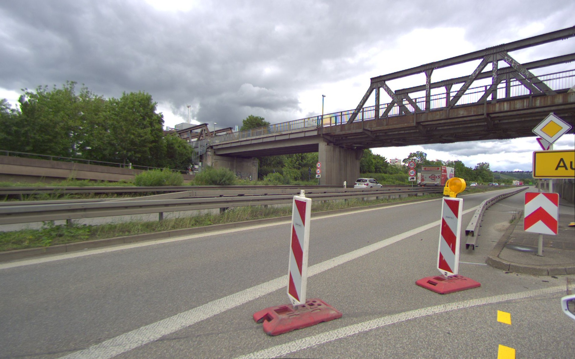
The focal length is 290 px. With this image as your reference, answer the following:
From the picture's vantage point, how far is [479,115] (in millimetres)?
22774

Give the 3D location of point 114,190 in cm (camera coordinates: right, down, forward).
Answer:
(-937, 43, 1579)

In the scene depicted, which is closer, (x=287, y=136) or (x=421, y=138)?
(x=421, y=138)

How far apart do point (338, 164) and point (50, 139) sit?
31888 mm

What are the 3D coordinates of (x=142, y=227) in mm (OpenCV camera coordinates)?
(-3670, 1095, 7343)

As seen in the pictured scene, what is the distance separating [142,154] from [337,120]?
27449 mm

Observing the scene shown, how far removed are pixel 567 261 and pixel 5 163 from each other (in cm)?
2989

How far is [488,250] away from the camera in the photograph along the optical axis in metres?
5.98

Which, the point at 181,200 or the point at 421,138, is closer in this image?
the point at 181,200

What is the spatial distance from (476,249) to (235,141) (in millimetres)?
39625

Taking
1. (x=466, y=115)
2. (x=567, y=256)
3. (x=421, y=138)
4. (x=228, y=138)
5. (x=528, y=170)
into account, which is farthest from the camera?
(x=228, y=138)

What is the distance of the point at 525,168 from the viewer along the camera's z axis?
861 cm

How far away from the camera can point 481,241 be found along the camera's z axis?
24.2ft

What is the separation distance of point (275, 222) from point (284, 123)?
27386 millimetres

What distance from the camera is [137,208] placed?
7135 millimetres

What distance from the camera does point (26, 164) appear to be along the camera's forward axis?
2193 cm

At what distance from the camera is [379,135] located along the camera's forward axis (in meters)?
29.6

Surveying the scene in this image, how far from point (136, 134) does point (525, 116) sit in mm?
41698

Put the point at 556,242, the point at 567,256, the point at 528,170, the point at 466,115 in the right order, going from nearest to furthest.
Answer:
the point at 567,256 → the point at 556,242 → the point at 528,170 → the point at 466,115

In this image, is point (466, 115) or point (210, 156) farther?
point (210, 156)

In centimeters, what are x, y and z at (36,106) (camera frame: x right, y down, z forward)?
(-2740, -777, 3184)

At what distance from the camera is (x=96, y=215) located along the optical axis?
20.9 ft

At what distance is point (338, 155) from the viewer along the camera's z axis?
114ft
